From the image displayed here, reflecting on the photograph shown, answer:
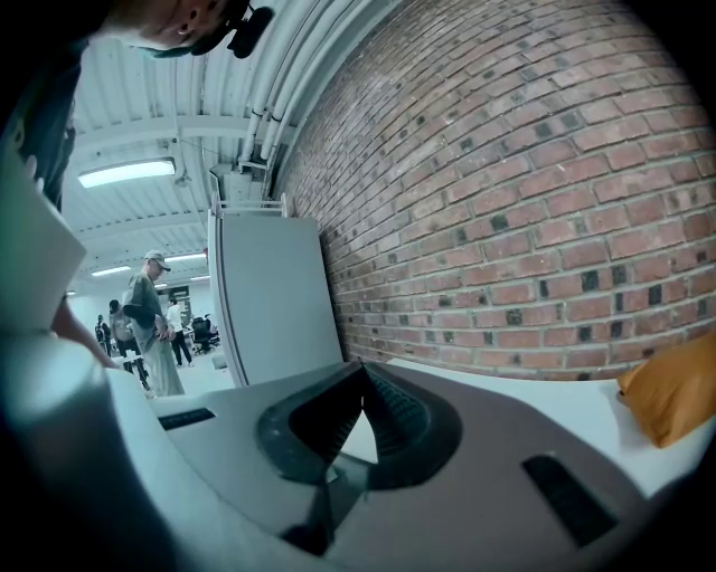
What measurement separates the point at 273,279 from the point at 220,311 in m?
0.263

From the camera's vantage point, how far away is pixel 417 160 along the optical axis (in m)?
0.463

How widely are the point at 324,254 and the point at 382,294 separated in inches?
19.76

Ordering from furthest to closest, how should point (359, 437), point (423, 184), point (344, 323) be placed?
point (344, 323)
point (423, 184)
point (359, 437)

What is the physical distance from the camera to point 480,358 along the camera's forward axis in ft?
1.315

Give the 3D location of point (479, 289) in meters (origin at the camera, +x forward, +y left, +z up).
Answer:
(0.393, -0.308, -0.023)

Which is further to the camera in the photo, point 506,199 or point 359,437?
point 506,199

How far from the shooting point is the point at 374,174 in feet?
2.020

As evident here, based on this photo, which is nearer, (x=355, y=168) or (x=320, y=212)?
(x=355, y=168)

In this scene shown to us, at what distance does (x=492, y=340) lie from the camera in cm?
37.3

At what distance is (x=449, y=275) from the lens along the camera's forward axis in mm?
455

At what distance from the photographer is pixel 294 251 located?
0.806 m

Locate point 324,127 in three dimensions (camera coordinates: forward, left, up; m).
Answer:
(0.850, 0.239, 0.985)

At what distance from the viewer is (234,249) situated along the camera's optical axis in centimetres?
62.5

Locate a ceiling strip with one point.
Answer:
(125, 172)

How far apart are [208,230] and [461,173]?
952 millimetres

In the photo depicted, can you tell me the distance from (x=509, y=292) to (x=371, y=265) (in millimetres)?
496

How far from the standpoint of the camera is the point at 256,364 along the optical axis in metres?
0.611
